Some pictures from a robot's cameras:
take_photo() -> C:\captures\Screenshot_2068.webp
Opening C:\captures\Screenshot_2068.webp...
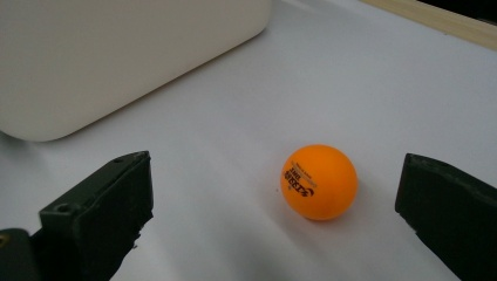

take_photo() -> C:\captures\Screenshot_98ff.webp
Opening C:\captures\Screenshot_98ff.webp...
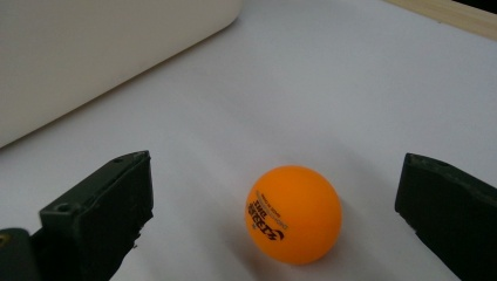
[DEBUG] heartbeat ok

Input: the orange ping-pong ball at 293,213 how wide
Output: Approx. 38mm.
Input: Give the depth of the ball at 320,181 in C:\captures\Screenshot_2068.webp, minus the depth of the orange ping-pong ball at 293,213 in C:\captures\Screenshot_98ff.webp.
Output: 29mm.
